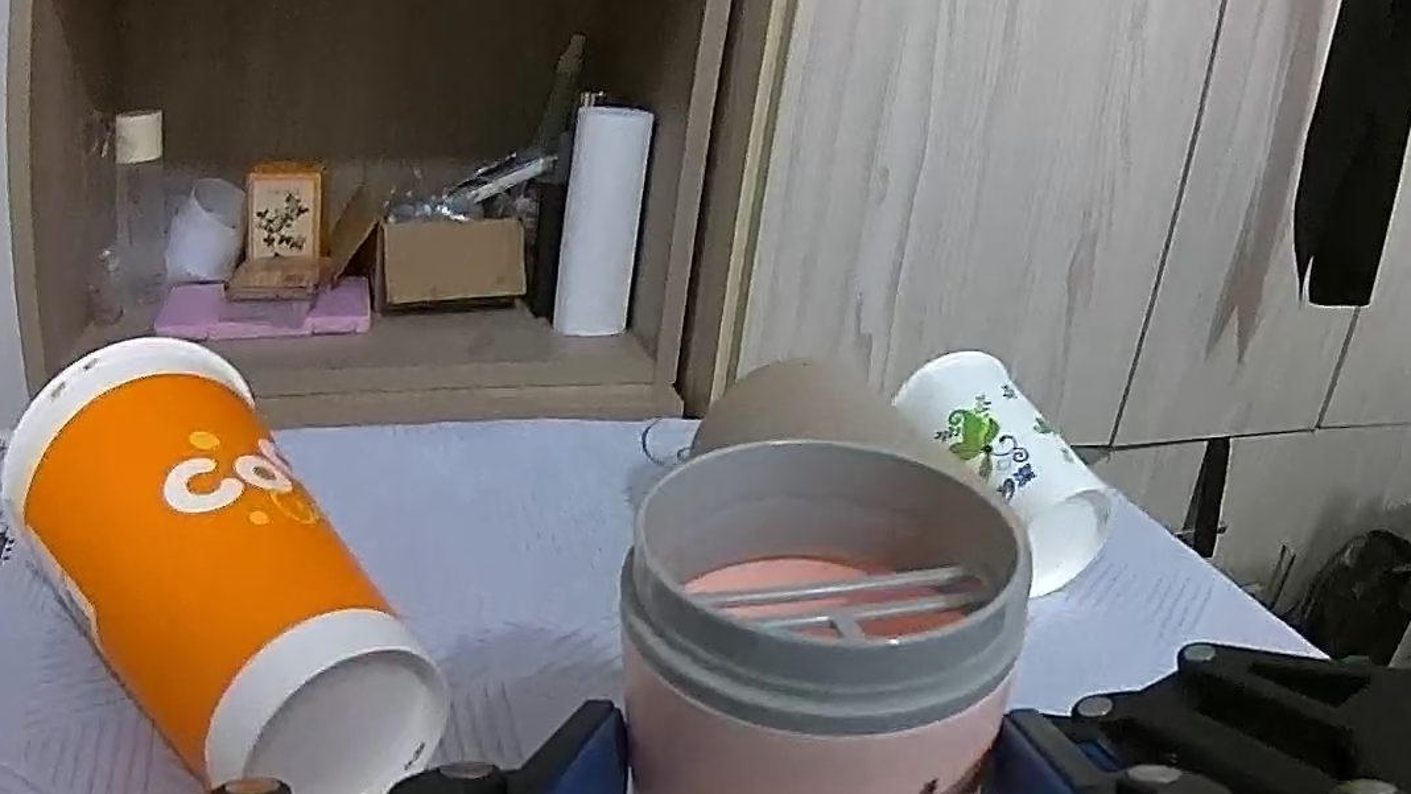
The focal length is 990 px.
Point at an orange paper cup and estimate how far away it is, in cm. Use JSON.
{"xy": [156, 501], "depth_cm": 20.0}
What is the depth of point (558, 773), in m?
0.118
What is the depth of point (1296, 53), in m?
0.759
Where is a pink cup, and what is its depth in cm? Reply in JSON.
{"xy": [816, 710], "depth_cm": 12.0}
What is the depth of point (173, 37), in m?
0.667
